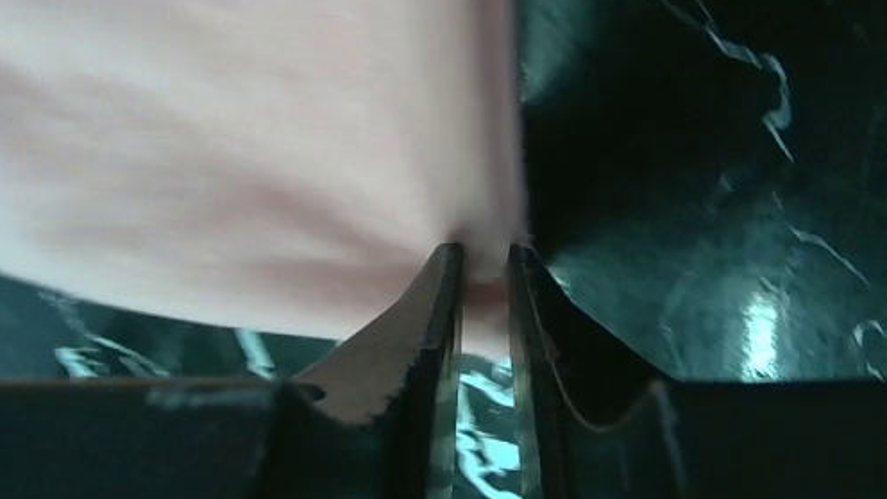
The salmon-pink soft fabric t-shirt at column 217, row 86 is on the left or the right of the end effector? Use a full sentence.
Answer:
Relative to the end effector, the salmon-pink soft fabric t-shirt at column 217, row 86 falls on the left.
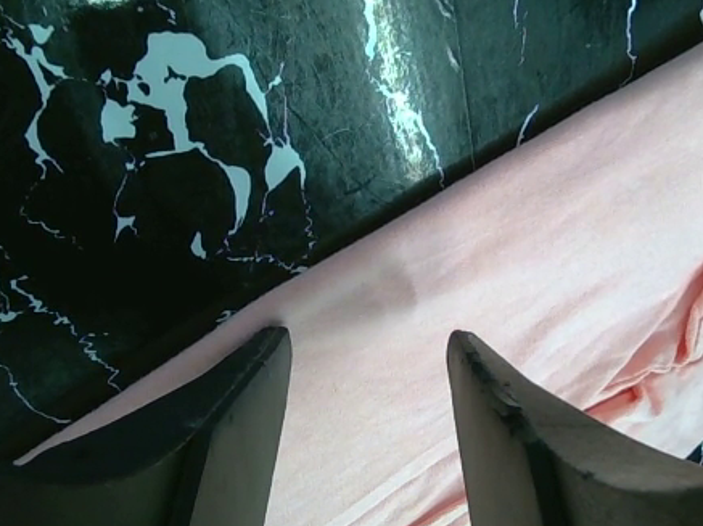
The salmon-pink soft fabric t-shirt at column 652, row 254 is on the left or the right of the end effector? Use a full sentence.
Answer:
Relative to the end effector, the salmon-pink soft fabric t-shirt at column 652, row 254 falls on the right.
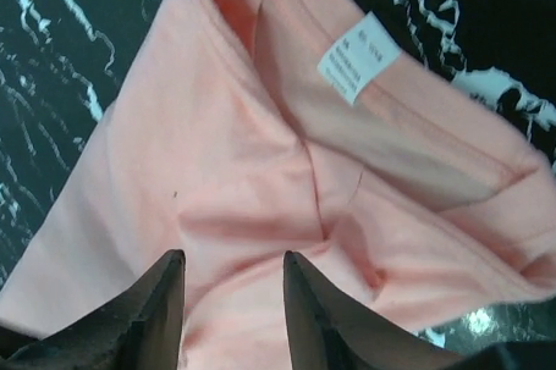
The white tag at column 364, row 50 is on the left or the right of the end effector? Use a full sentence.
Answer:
Relative to the end effector, the white tag at column 364, row 50 falls on the right.
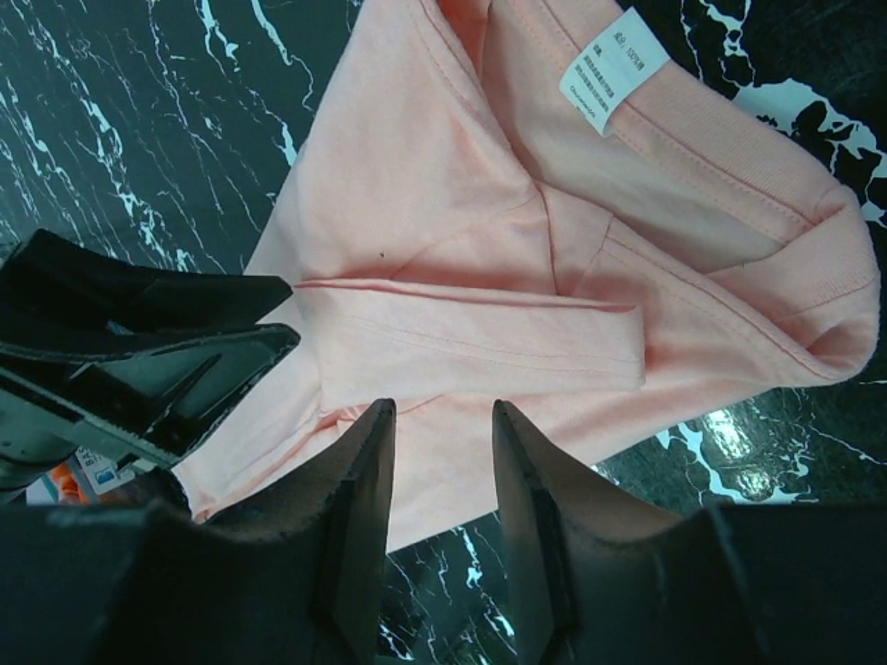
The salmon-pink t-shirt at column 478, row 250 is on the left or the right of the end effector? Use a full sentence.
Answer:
Relative to the end effector, the salmon-pink t-shirt at column 478, row 250 falls on the right.
